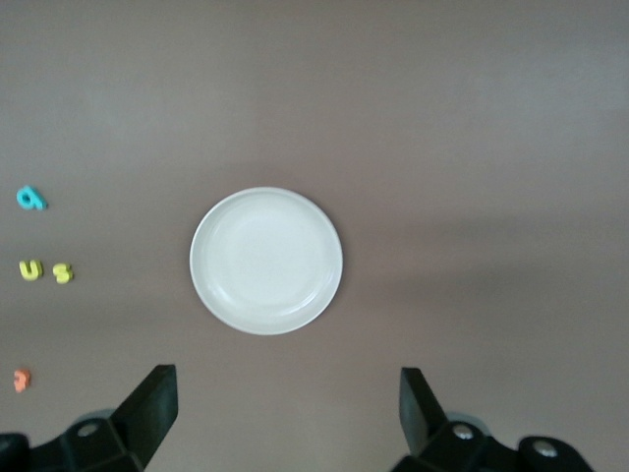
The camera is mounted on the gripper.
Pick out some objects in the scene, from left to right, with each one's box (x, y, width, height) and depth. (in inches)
blue letter: [17, 186, 30, 24]; 19.7 in
yellow letter: [20, 260, 23, 21]; 20.3 in
yellow letter: [53, 264, 21, 20]; 20.3 in
white plate: [190, 188, 152, 146]; 20.4 in

